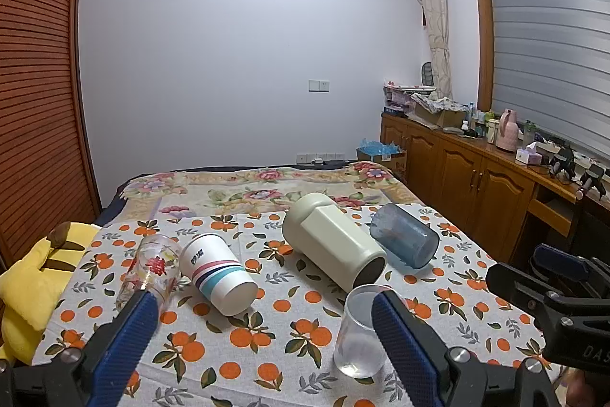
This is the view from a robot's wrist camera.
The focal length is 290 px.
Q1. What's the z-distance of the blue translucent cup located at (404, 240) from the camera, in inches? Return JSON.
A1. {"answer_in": 15.1}

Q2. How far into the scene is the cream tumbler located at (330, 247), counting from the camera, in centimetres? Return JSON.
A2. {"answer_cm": 34.2}

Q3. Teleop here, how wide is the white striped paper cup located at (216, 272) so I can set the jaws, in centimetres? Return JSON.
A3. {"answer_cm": 5.7}

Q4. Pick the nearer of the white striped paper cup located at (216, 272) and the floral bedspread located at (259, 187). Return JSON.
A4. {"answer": "white striped paper cup"}

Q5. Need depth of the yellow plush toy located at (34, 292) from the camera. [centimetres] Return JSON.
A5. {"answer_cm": 40.5}

